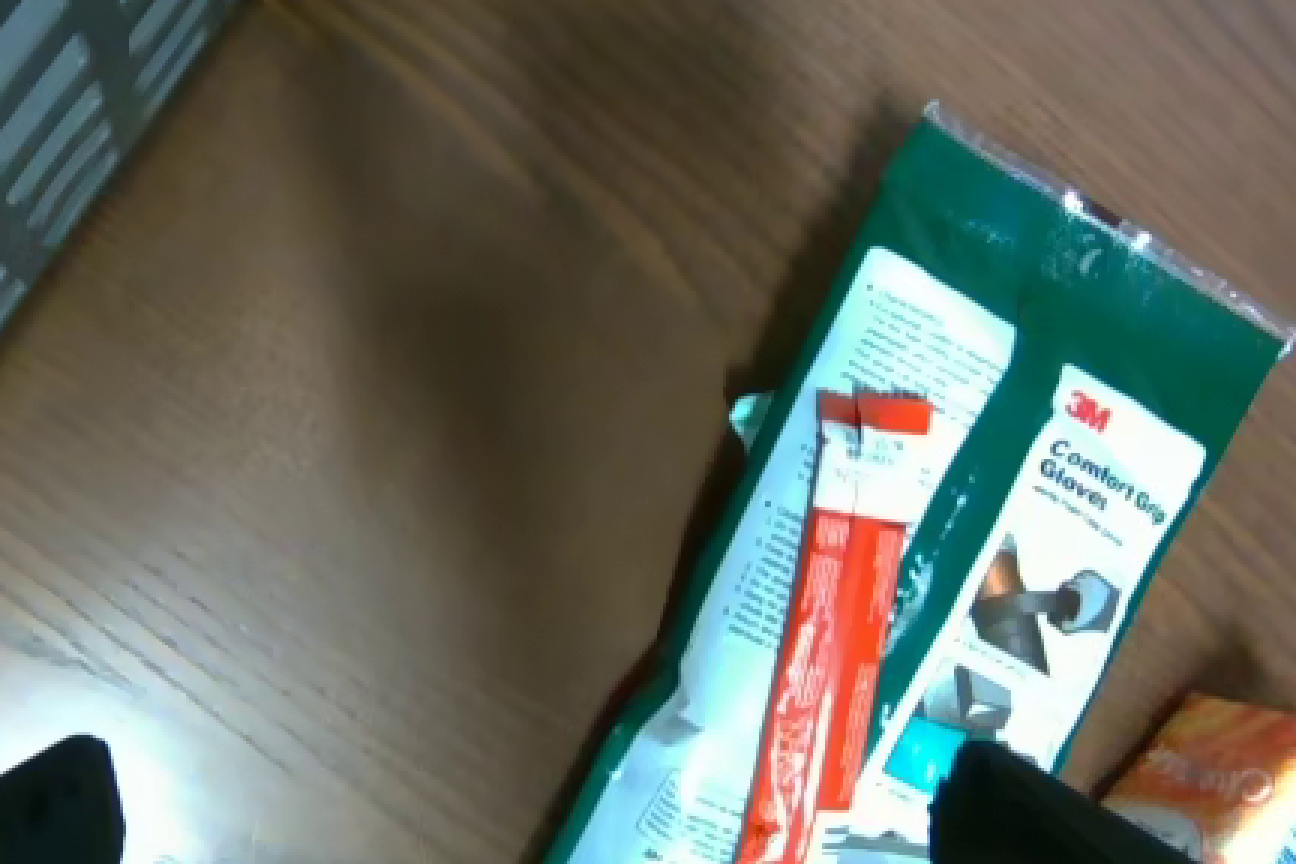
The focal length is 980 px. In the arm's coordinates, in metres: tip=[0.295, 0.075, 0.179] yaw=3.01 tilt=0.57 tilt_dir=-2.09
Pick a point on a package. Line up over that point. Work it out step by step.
Package: at (1015, 310)
Spot straight below the gripper: (357, 609)
Gap right in the image ≈ 0.178 m
Gap up in the image ≈ 0.086 m
Image right, in the arm's axes = (cos(yaw), sin(yaw)) = (cos(3.01), sin(3.01)) = (-0.991, 0.131)
Image up, in the arm's axes = (-sin(yaw), cos(yaw)) = (-0.131, -0.991)
Move = gap right × image right + gap up × image up = 0.178 × (-0.991, 0.131) + 0.086 × (-0.131, -0.991) = (-0.188, -0.062) m
Target = tip + move = (0.295, 0.075) + (-0.188, -0.062) = (0.107, 0.013) m
Length of the move = √((-0.188)² + (-0.062)²) = 0.198 m
Lined up already (within 0.02 m)? 0.198 ≥ 0.02, so no
